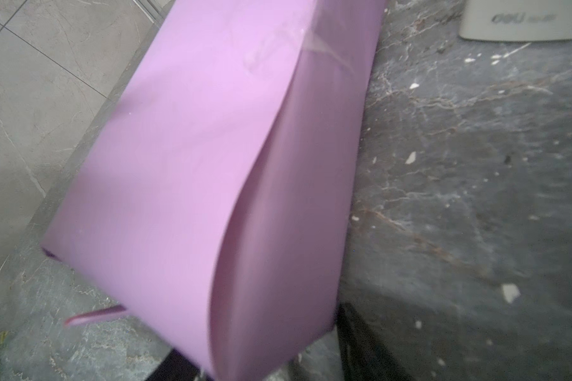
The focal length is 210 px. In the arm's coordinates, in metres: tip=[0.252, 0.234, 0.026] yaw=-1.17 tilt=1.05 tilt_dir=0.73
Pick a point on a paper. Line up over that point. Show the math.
Paper: pixel (233, 165)
Where the gripper would land: (297, 312)
Error right in the picture ~ 0.015 m, ignoring height (the point only appears left of the landing spot because of the viewpoint)
Error up in the picture ~ 0.035 m
Picture right, in the arm's axes = (cos(yaw), sin(yaw)) = (cos(-1.17), sin(-1.17)) = (0.390, -0.921)
Picture up, in the arm's axes = (-sin(yaw), cos(yaw)) = (0.921, 0.390)
Move = error right * picture right + error up * picture up = 0.015 * (0.390, -0.921) + 0.035 * (0.921, 0.390) = (0.038, 0.000) m
Goal = tip + move = (0.252, 0.234) + (0.038, 0.000) = (0.290, 0.234) m
Distance to move = sqrt(0.038**2 + 0.000**2) = 0.038 m
Lined up before moving (within 0.02 m)? 0.038 >= 0.02, so no
